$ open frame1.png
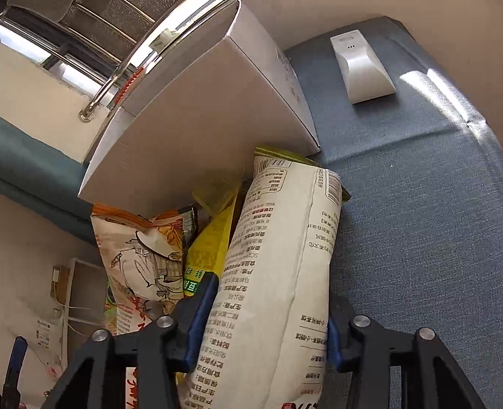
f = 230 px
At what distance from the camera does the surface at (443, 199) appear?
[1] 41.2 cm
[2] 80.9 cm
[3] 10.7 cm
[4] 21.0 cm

3

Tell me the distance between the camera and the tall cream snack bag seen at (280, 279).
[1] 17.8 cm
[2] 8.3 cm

2

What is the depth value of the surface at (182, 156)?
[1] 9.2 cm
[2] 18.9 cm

2

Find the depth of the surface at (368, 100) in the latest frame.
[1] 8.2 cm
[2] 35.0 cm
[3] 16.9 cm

3

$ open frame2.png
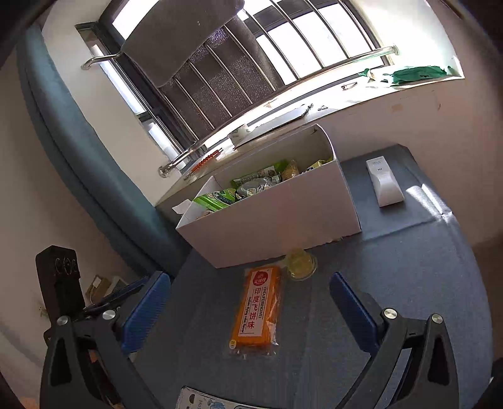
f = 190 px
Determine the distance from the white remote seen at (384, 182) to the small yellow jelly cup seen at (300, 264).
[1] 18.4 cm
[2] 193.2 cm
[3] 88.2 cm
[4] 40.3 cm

1

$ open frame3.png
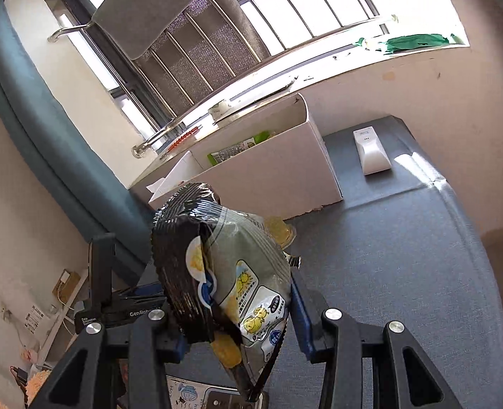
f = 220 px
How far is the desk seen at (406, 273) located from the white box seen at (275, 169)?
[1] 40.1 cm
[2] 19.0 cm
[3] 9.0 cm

2

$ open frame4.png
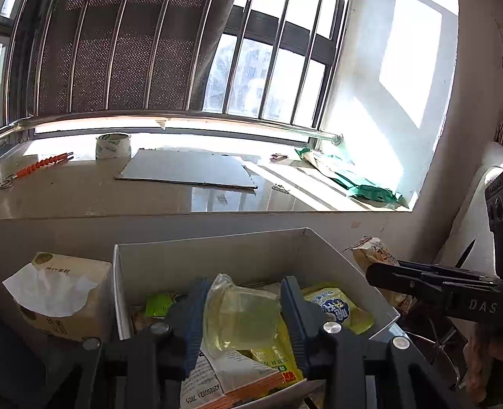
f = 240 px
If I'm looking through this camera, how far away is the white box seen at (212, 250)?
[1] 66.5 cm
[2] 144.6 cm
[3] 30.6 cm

3

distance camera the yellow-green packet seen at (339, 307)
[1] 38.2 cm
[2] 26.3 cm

2

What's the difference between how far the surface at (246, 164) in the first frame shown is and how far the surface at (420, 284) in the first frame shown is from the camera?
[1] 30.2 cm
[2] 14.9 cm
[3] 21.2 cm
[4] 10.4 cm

4

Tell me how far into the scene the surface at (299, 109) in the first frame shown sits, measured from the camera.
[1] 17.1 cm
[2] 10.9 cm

1

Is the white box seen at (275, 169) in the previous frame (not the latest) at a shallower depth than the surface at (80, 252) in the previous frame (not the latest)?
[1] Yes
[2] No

1

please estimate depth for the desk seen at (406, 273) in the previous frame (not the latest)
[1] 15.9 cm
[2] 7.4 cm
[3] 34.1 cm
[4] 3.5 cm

1

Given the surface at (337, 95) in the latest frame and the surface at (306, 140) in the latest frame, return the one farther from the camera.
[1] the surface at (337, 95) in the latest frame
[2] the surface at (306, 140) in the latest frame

2

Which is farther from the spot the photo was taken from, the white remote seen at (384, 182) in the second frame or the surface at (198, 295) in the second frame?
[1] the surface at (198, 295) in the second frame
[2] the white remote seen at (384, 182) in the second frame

1

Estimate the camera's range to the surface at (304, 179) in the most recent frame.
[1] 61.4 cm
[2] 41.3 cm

1

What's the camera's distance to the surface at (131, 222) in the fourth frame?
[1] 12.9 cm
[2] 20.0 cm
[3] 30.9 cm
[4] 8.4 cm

3

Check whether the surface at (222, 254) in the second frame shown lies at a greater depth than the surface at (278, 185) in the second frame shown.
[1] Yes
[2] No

1

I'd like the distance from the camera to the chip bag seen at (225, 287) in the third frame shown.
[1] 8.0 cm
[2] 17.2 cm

1

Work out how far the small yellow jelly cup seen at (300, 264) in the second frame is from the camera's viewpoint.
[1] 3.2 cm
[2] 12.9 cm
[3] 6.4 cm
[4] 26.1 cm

4

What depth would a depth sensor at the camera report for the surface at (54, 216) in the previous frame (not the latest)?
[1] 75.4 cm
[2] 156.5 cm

1

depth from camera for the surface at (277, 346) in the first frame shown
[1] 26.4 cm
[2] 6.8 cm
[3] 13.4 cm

2

